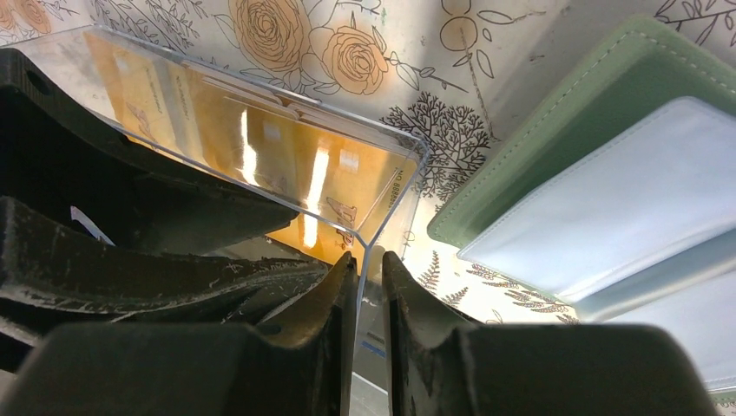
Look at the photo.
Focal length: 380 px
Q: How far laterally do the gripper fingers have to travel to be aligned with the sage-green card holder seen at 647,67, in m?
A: My estimate is 0.072 m to the right.
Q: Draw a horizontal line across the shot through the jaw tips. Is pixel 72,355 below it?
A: Yes.
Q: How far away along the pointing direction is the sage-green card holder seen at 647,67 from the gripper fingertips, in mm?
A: Approx. 8 mm.
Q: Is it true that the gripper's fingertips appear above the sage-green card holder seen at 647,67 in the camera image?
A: No.
